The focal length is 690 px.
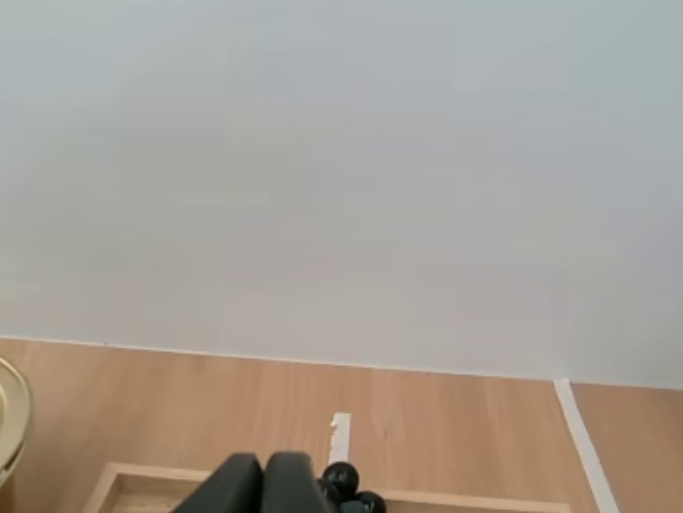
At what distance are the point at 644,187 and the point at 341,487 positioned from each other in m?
0.28

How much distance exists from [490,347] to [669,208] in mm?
156

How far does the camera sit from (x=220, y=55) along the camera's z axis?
1.405 feet

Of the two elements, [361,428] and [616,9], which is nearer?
[616,9]

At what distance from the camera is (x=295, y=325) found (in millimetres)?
515

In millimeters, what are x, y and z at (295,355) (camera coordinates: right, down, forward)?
(-35, 77, 526)

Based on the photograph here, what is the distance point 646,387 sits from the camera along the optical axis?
0.52m

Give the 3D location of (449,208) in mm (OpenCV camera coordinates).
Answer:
(73, -32, 466)

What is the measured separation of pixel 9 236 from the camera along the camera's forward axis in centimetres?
49.5

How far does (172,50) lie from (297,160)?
0.10 m

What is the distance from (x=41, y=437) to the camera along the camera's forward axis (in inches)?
17.17

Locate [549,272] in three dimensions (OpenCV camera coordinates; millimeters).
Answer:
(146, 12, 483)

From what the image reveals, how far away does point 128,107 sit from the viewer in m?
0.45

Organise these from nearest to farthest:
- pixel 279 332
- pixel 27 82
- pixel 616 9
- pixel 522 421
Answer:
1. pixel 616 9
2. pixel 27 82
3. pixel 522 421
4. pixel 279 332

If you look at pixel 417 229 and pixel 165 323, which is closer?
pixel 417 229

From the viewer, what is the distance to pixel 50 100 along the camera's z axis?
0.45 m

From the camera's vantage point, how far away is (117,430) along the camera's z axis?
445 millimetres

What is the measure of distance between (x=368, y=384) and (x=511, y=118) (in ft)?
0.70

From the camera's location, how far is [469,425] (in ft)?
1.54

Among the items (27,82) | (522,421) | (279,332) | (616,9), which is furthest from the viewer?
(279,332)

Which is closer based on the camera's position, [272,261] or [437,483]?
[437,483]

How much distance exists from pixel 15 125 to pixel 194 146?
0.12 m

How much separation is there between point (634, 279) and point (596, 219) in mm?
56
